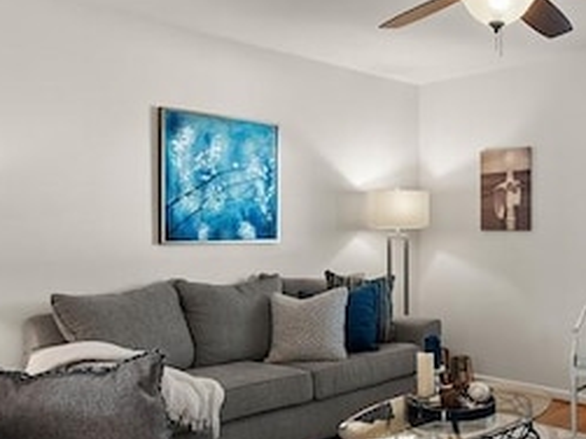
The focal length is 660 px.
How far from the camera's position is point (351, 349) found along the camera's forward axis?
4.08m

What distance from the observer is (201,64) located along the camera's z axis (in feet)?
14.4

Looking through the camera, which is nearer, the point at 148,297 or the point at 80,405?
the point at 80,405

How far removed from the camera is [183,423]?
297cm

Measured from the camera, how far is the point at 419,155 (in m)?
5.47

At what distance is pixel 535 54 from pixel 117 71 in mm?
2647

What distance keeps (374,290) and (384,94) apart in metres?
1.83

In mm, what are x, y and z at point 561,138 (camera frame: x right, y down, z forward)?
(1876, -570, 4358)

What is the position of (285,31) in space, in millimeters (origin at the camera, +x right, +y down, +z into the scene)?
(-1, -1152, 4248)

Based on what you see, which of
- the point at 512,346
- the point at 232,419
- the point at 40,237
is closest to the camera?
the point at 232,419

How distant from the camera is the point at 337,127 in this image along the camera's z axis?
198 inches

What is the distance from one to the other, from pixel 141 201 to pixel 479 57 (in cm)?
243

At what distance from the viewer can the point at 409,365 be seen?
4.05 m

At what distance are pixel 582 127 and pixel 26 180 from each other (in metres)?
3.33

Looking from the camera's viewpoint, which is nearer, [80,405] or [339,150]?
[80,405]

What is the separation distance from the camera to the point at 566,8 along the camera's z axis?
135 inches

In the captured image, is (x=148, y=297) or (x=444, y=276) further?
(x=444, y=276)

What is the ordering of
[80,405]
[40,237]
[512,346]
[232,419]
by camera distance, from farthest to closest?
[512,346]
[40,237]
[232,419]
[80,405]

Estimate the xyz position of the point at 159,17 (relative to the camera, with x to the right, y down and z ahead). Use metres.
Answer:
(-0.71, -1.15, 4.15)

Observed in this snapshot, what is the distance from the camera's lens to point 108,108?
4.09 meters

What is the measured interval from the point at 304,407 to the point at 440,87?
9.56 feet

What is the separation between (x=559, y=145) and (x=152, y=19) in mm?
2695

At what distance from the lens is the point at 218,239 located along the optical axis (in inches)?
174
